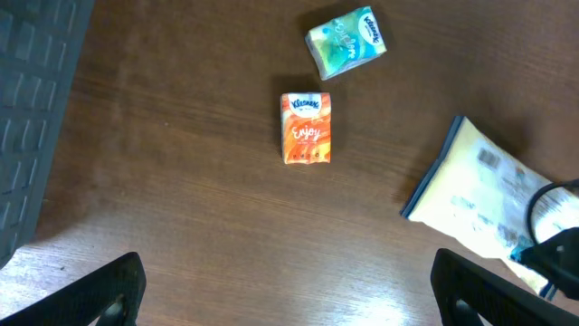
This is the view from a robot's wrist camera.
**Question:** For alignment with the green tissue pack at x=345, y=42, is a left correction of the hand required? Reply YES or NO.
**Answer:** NO

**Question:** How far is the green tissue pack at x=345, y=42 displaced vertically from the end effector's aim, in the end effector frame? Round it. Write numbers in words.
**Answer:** five centimetres up

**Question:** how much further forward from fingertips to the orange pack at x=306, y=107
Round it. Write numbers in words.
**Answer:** twenty-three centimetres

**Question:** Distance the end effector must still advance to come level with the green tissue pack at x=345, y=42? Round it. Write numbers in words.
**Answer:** twenty-six centimetres

